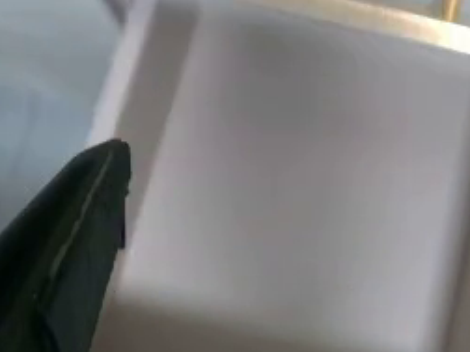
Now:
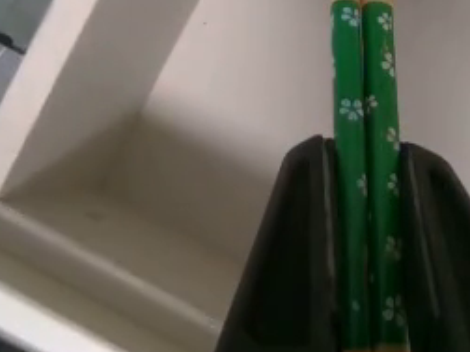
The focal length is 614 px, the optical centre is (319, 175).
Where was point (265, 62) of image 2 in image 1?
[196, 245]
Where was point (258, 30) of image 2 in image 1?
[186, 226]
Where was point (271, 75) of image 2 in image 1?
[201, 253]
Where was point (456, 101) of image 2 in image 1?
[331, 239]
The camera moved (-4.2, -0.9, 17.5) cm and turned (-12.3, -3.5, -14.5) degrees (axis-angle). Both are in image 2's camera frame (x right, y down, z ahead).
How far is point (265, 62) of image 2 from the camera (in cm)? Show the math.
Same point in image 1: (196, 245)
Lens distortion: small
Without the rotation = (196, 245) rotated by (12.3, 3.5, 14.5) degrees = (237, 86)
Disparity in x = 237 - 265 = -28 px
Pixels from centre = 237 - 319 = -82 px
Depth = (focal length * move right - pixels from centre * move ahead) / disparity = (614 * (-4.2) - (-82) * 17.5) / (-28) = (-2578.8 - (-1435)) / (-28) = -1143.8 / (-28) = 40.9 cm
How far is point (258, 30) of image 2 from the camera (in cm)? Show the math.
Same point in image 1: (186, 226)
Lens distortion: small
Without the rotation = (186, 226) rotated by (12.3, 3.5, 14.5) degrees = (232, 65)
Disparity in y = 65 - 30 = 35 px
Pixels from centre = 65 - 175 = -110 px
Depth = (focal length * move down - pixels from centre * move ahead) / disparity = (614 * (-0.9) - (-110) * 17.5) / 35 = (-552.6 - (-1925)) / 35 = 1372.4 / 35 = 39.2 cm
